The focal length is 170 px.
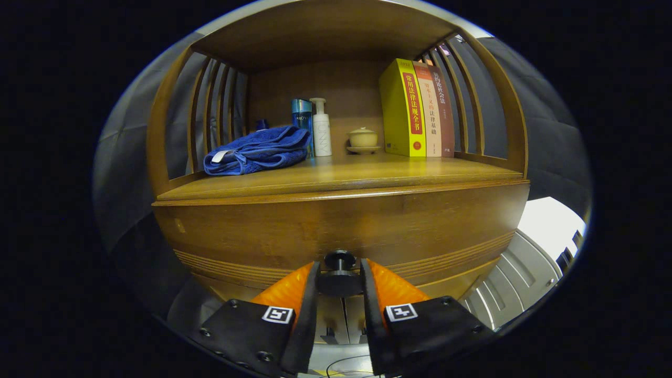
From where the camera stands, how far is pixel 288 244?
0.142 metres

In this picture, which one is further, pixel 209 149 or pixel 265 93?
pixel 265 93

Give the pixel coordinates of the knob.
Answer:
(339, 270)

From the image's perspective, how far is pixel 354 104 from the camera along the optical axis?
42.1cm

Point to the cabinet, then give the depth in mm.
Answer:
(340, 226), 137 mm

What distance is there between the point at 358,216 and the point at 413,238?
0.191 feet

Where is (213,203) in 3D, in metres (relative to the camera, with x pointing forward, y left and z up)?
(0.132, 0.121, -0.008)

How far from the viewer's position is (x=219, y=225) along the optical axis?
5.35 inches

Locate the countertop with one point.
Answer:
[336, 176]

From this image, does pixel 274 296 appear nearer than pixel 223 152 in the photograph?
Yes

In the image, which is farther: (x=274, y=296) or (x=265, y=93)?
(x=265, y=93)

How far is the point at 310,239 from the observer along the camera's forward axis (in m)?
0.140

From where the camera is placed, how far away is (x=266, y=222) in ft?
0.443

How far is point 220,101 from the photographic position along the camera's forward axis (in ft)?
0.864

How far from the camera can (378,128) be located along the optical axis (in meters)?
0.446

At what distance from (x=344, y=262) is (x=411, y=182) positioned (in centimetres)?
9.7

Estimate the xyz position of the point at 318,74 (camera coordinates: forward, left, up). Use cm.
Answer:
(38.3, 6.6, 41.3)

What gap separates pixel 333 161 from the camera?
277mm

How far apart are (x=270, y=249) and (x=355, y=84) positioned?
512 mm

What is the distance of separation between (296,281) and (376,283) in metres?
0.057
